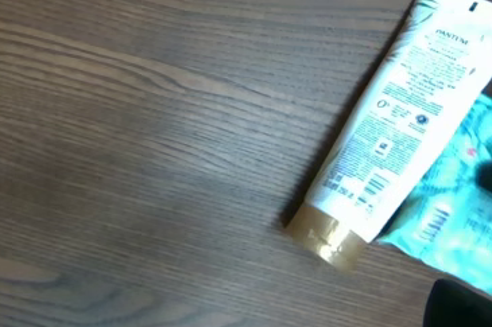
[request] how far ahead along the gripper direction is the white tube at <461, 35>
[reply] 22.3 centimetres.
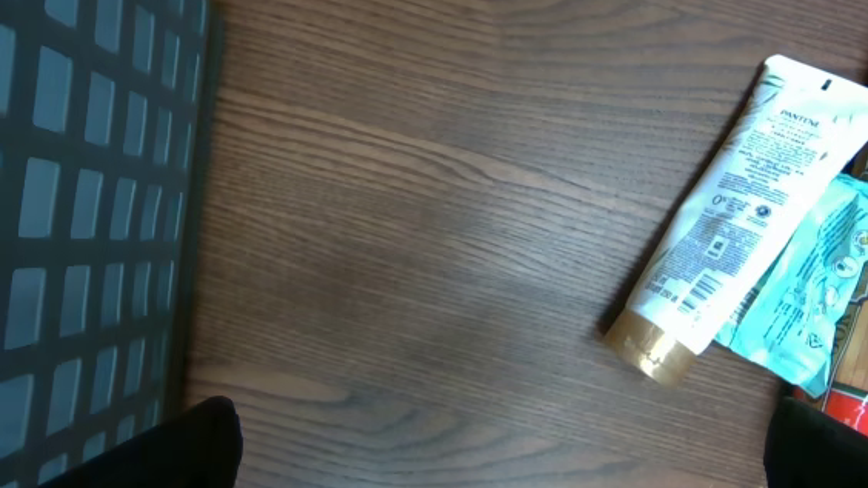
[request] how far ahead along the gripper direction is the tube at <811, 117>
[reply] 22.1 centimetres.
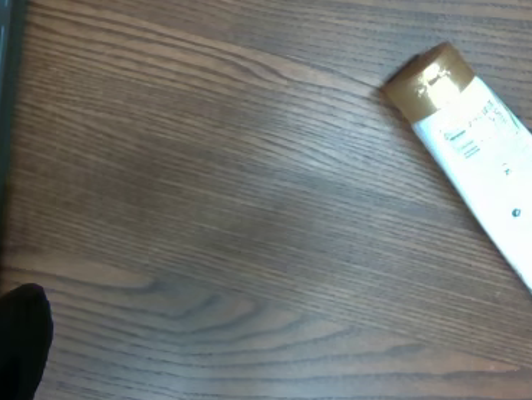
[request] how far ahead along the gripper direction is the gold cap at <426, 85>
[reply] 20.8 centimetres.
